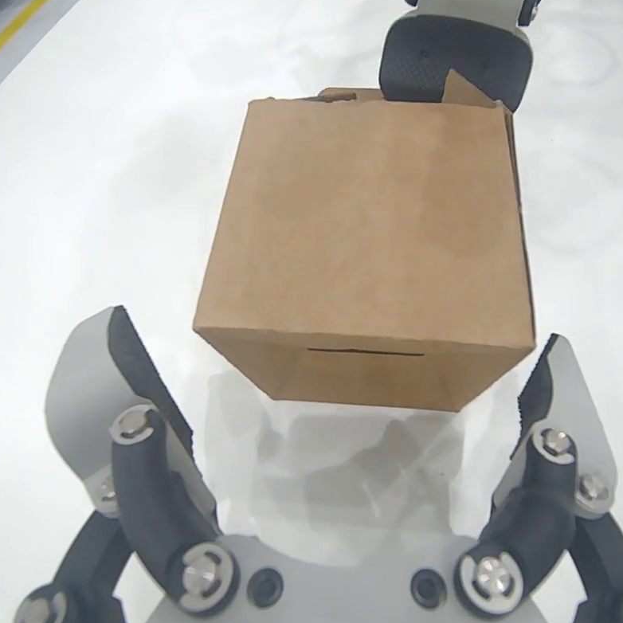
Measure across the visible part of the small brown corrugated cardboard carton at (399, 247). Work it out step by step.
Physical span ≈ 8.0 cm
Edges: (206, 270), (522, 234)
Span in pixels = √((522 − 206)² + (270 − 234)²) = 318 px
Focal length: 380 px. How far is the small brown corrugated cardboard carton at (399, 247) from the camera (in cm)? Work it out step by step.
Depth = focal length × physical span ÷ span in pixels = 380 × 8.0 ÷ 318 = 9.6 cm
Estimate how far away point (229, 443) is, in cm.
15.8
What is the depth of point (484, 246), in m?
0.093
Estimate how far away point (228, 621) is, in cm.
5.3
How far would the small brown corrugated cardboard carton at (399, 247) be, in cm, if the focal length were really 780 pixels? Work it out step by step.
Depth = focal length × physical span ÷ span in pixels = 780 × 8.0 ÷ 318 = 19.6 cm
